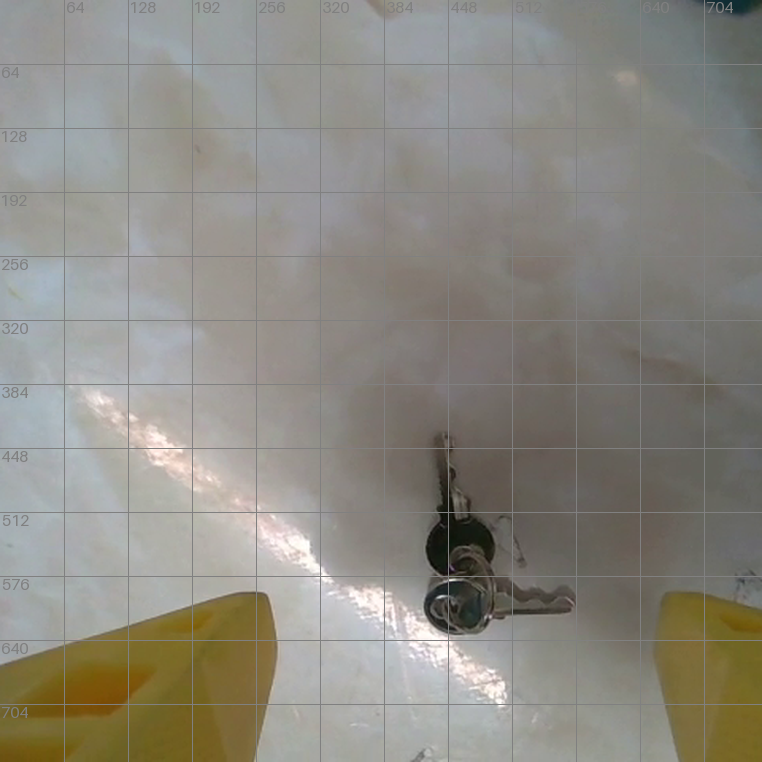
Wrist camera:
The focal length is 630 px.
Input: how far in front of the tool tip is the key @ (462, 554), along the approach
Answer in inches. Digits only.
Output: 1.2
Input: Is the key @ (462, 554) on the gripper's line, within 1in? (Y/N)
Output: Y.
